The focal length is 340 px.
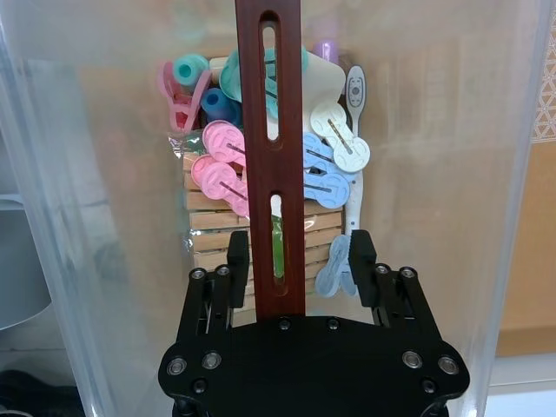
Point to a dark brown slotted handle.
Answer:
[270, 104]

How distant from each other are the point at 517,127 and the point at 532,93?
0.027 metres

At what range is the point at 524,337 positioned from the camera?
33.8cm

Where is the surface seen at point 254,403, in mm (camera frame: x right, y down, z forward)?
(-6, 56, 97)

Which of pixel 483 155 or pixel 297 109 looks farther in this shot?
pixel 483 155

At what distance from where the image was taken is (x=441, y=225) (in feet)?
0.996

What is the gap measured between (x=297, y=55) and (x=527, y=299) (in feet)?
1.132

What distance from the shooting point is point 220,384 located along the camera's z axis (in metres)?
0.103

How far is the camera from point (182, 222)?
11.84 inches

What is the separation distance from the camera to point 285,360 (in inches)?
4.31

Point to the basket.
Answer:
(52, 218)

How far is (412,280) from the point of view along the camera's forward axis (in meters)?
0.150

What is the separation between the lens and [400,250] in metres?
0.312

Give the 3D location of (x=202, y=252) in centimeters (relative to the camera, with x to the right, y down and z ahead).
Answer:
(-5.6, 3.3, 26.1)

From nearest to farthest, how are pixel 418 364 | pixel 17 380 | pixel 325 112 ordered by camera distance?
pixel 418 364 < pixel 325 112 < pixel 17 380

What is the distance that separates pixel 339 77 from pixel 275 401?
0.203 meters

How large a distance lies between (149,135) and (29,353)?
3.268 feet

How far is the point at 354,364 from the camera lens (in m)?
0.108

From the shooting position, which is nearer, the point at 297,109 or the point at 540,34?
the point at 297,109
